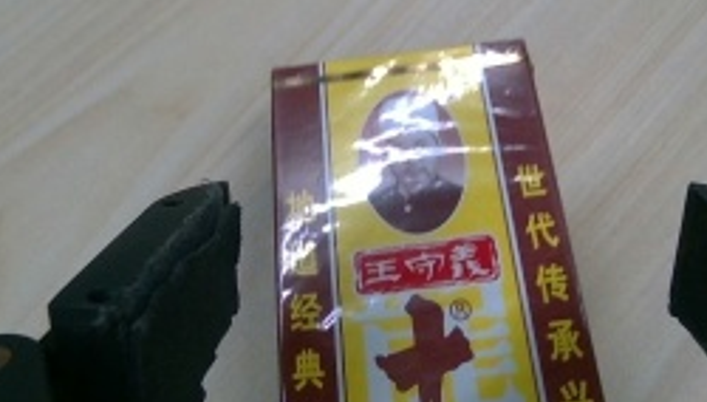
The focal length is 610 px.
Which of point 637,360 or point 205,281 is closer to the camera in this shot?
point 205,281

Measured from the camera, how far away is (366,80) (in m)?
0.134

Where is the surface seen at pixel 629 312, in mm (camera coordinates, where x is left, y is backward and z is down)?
(-63, -135, 25)

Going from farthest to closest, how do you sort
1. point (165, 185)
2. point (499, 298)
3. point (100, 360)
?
point (165, 185) > point (499, 298) > point (100, 360)

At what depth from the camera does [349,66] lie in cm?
13.7

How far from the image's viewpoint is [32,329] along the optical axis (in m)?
0.152

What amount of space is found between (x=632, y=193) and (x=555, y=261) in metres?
0.043

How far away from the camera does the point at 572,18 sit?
16.5 cm

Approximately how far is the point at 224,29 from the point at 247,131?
34mm

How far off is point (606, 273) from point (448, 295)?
0.047 metres

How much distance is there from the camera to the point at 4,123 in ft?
0.572

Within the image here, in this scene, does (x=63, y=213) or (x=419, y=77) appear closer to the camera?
(x=419, y=77)

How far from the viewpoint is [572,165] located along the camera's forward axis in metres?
0.149

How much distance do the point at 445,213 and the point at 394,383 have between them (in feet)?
0.111

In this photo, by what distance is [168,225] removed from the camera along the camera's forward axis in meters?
0.084

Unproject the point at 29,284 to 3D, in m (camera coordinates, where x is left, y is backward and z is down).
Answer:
(0.079, -0.156, 0.020)

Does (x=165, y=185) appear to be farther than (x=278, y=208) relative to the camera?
Yes

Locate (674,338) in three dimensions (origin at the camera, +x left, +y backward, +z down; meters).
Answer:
(-0.071, -0.132, 0.031)

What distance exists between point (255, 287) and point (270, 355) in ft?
0.054

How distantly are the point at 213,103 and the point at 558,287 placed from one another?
103 millimetres

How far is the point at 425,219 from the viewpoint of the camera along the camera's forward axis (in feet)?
0.398

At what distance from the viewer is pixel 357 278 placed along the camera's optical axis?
4.67 inches

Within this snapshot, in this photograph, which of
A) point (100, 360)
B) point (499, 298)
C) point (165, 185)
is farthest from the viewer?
point (165, 185)
